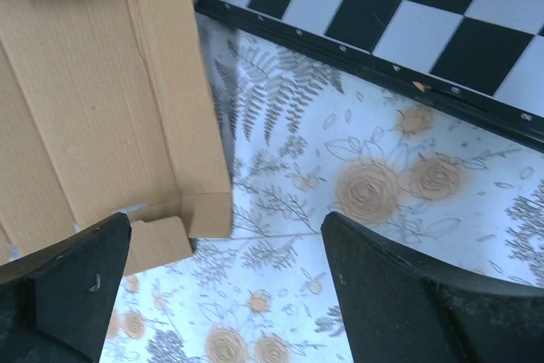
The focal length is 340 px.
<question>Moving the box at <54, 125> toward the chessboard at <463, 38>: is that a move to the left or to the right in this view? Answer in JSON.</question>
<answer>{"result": "right"}</answer>
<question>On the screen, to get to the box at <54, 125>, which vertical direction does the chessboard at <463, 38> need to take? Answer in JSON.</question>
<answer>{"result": "down"}</answer>
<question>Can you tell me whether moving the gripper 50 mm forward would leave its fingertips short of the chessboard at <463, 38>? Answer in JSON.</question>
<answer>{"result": true}</answer>
